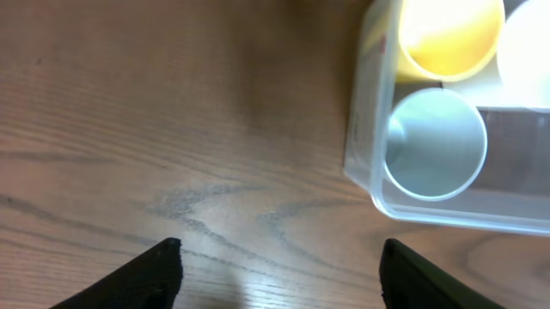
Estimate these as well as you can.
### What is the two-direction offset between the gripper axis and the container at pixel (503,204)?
242 mm to the right, 105 mm down

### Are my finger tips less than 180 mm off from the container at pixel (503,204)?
Nope

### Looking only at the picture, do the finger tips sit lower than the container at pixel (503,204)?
Yep

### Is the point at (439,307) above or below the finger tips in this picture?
Below

